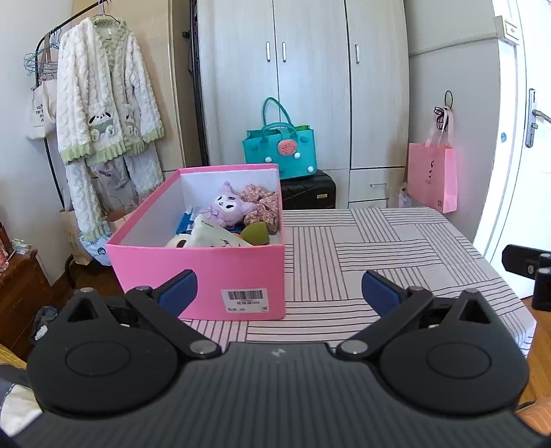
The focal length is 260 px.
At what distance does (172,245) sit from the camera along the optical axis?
12.35 inches

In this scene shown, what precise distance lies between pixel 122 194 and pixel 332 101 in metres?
1.274

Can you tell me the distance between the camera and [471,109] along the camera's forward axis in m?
0.703

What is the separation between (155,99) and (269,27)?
26.41 inches

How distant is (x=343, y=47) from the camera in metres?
1.014

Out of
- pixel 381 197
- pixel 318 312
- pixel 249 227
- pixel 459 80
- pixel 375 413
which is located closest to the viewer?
pixel 375 413

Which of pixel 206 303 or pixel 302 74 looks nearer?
pixel 206 303

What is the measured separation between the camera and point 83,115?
687mm

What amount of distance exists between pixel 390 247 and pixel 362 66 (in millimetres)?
1025

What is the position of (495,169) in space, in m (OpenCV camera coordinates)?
(0.749, -0.148, 0.636)

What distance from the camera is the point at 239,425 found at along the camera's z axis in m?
0.036

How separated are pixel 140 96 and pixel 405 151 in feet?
4.541

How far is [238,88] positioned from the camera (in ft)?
3.514

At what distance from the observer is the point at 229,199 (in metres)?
0.460

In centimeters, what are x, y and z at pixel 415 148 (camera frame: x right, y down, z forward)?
(64.1, -29.7, 104.8)

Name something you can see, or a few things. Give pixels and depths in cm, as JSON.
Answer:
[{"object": "white pouch", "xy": [214, 236], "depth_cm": 31.4}, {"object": "pink box", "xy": [207, 272], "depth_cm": 25.0}, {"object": "bench", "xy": [396, 241], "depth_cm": 42.9}, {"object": "teal bag", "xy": [280, 150], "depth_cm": 101.5}, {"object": "purple plush toy", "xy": [229, 205], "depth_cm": 44.8}, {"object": "floral scrunchie", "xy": [263, 203], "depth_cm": 45.1}]

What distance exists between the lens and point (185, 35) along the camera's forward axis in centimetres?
112.9

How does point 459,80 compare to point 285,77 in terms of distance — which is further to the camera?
point 285,77
